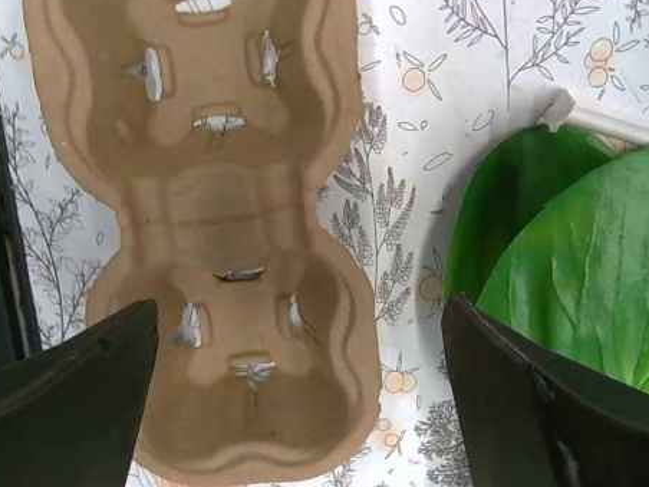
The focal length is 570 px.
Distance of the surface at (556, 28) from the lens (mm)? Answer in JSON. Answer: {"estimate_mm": 227}
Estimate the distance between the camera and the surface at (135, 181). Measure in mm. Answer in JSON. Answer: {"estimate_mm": 193}
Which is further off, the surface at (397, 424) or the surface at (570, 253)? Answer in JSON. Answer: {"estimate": "surface at (397, 424)"}
